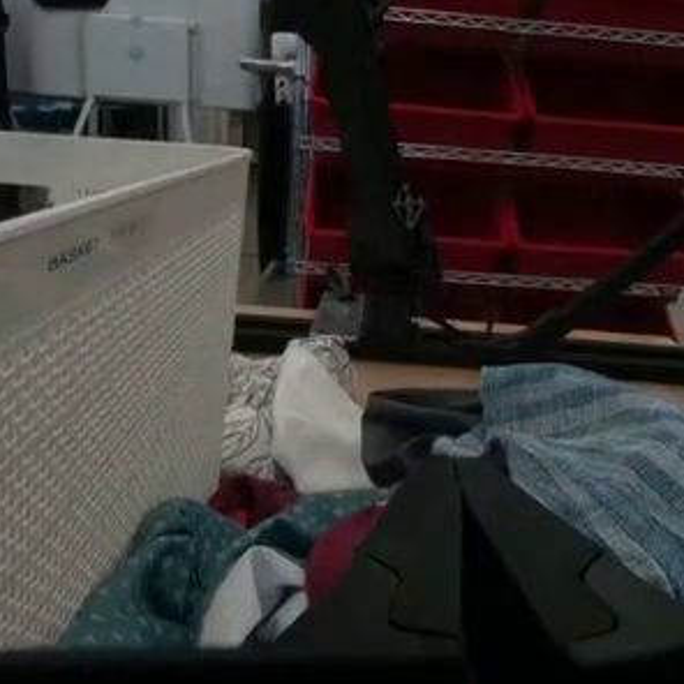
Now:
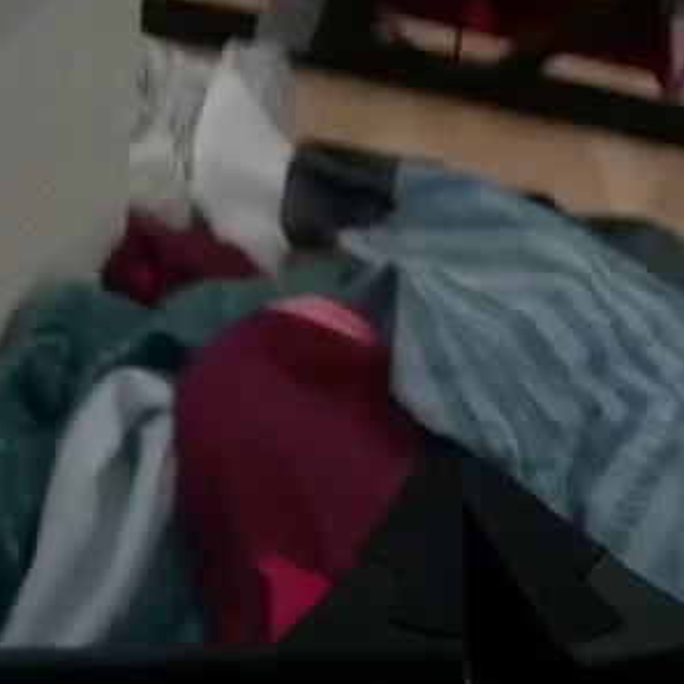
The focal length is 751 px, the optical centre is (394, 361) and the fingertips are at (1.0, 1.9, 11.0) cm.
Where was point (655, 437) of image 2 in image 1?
out of view
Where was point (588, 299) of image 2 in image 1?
out of view
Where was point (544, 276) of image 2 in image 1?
[644, 425]
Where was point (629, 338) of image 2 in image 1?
out of view
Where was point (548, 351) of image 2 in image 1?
[668, 482]
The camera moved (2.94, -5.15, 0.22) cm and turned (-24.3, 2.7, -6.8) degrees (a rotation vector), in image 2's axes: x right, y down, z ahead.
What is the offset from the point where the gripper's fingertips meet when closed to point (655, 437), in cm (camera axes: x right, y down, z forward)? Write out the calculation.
Match in image 1: out of view, so can't triangulate
Estimated depth ~ 24.1 cm
Right of the camera = (x - centre x) * depth / focal length = (655 - 394) * 24.1 / 751 = 8.4 cm
Down from the camera = (y - centre y) * depth / focal length = (437 - 361) * 24.1 / 751 = 2.4 cm
From the fingertips = (right, down, depth) - fingertips = (8.4, 2.4, 24.1) - (1.0, 1.9, 11.0) = (7.4, 0.5, 13.1) cm
Would closing now pinch that exact spot? no
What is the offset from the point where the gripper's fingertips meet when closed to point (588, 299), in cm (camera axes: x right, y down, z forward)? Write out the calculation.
Match in image 1: out of view, so can't triangulate
Estimated depth ~ 25.2 cm
Right of the camera = (x - centre x) * depth / focal length = (588 - 394) * 25.2 / 751 = 6.5 cm
Down from the camera = (y - centre y) * depth / focal length = (299 - 361) * 25.2 / 751 = -2.1 cm
From the fingertips = (right, down, depth) - fingertips = (6.5, -2.1, 25.2) - (1.0, 1.9, 11.0) = (5.5, -4.0, 14.2) cm
Would closing now pinch that exact spot? no
